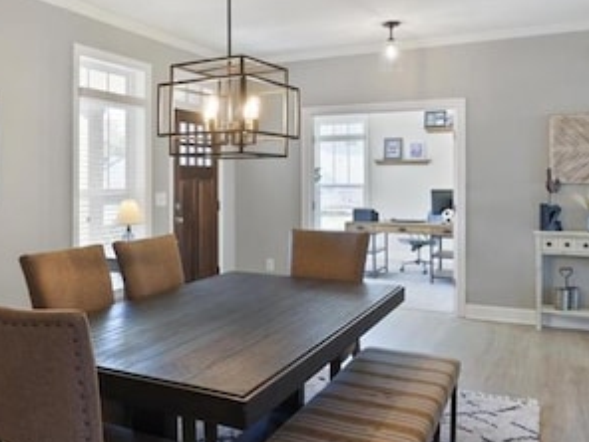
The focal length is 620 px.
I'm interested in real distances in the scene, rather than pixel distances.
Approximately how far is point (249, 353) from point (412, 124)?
7962 mm

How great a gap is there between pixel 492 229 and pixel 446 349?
1489mm

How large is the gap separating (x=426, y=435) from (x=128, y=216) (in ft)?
10.0

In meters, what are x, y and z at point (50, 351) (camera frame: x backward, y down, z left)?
(-1.55, 0.33, 0.62)

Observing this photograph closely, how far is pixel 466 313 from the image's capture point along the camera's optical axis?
6166mm

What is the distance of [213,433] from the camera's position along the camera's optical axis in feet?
7.93

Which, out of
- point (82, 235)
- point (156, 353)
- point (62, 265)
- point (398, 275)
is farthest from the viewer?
point (398, 275)

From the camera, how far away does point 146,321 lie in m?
2.49

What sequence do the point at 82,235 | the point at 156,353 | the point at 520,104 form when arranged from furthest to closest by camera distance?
the point at 520,104, the point at 82,235, the point at 156,353

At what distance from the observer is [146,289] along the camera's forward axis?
3105 millimetres

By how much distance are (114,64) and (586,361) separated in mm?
4171

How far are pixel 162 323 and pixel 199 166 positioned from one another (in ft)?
12.8

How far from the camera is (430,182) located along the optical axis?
377 inches

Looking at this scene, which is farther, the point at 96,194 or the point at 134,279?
the point at 96,194

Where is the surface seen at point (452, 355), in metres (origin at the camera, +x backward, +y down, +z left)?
(-4.93, 0.95, -1.11)

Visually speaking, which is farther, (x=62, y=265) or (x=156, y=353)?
(x=62, y=265)

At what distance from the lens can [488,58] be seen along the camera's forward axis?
5.97 metres

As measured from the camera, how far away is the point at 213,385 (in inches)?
70.8

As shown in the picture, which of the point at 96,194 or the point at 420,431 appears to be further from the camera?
the point at 96,194

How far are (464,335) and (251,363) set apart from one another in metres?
3.85

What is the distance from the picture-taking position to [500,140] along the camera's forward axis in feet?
19.7

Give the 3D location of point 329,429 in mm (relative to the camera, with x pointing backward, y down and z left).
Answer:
(-2224, 685, -99)

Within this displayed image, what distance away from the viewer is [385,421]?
7.61 ft
